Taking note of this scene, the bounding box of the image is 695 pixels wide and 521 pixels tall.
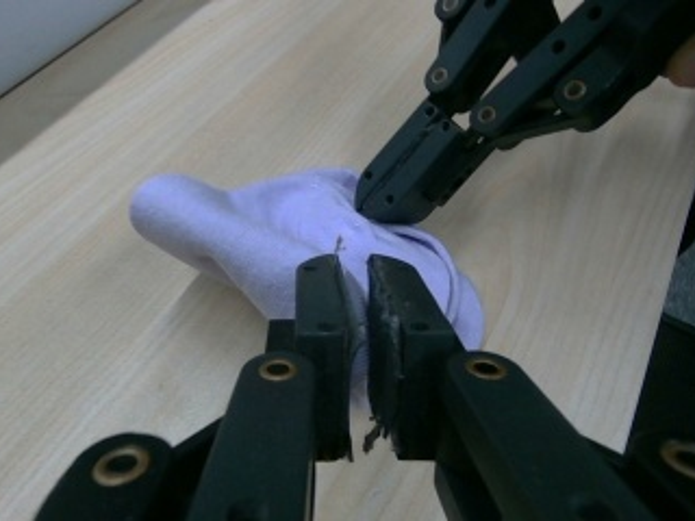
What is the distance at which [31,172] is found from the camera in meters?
0.18

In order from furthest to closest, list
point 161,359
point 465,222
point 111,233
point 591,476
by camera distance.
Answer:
point 465,222
point 111,233
point 161,359
point 591,476

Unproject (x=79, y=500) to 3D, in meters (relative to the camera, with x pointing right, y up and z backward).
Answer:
(-0.029, -0.026, -0.049)

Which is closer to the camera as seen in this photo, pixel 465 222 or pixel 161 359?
pixel 161 359

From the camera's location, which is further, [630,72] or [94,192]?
[94,192]

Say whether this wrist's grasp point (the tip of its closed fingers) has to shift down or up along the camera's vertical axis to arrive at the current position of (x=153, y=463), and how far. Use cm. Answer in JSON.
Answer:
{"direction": "down", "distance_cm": 1.7}

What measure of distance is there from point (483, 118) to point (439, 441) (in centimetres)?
9.3

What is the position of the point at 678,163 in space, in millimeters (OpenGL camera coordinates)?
(147, 43, -219)

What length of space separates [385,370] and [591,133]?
0.629 ft

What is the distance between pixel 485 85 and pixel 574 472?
0.425 feet

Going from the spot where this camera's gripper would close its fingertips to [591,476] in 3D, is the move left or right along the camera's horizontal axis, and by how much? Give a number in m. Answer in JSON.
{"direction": "right", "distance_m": 0.024}

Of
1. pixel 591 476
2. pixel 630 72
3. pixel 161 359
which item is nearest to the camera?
pixel 591 476

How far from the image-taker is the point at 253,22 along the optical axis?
238mm

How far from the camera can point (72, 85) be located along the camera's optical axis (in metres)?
0.20

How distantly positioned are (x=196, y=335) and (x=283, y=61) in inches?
5.59

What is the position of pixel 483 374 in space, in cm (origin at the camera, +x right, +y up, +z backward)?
(1.9, -1.6, -6.9)

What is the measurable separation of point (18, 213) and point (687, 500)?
200 millimetres

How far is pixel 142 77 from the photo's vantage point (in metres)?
0.21

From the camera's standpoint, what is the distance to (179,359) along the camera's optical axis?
0.15 meters

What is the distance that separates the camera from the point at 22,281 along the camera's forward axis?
153 mm

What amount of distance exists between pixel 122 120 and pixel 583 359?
201 millimetres

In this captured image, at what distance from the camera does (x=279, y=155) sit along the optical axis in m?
0.20

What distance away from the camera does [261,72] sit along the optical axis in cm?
22.0

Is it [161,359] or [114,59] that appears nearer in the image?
[161,359]

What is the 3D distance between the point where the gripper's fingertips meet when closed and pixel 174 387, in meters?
0.07

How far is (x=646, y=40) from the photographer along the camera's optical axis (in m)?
0.11

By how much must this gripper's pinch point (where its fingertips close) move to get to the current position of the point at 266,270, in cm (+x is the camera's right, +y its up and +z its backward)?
(-2.2, 0.5, -0.1)
